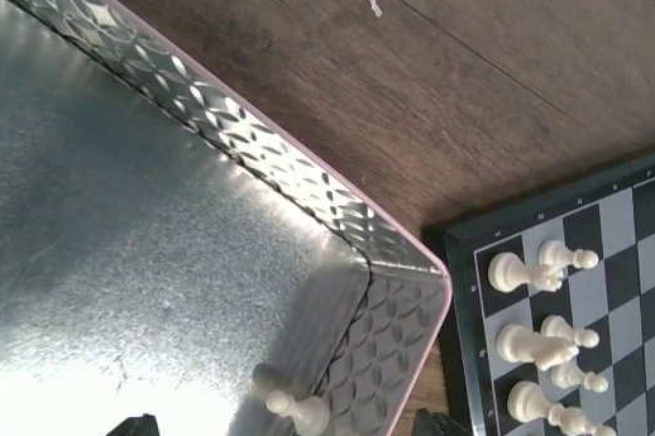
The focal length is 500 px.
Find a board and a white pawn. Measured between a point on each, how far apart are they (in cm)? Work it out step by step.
Board: at (621, 211), depth ≈ 27.1 cm
White pawn: at (309, 413), depth ≈ 18.6 cm
Difference in the image plane ≈ 19.6 cm
Depth difference = 27.1 − 18.6 = 8.5 cm
Total distance = √(difference in the image plane² + depth difference²) = √(19.6² + 8.5²) = 21.4 cm
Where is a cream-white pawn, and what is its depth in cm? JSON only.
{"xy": [508, 272], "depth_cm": 22.0}
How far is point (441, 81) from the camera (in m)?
0.223
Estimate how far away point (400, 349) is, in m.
0.176
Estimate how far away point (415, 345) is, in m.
0.171
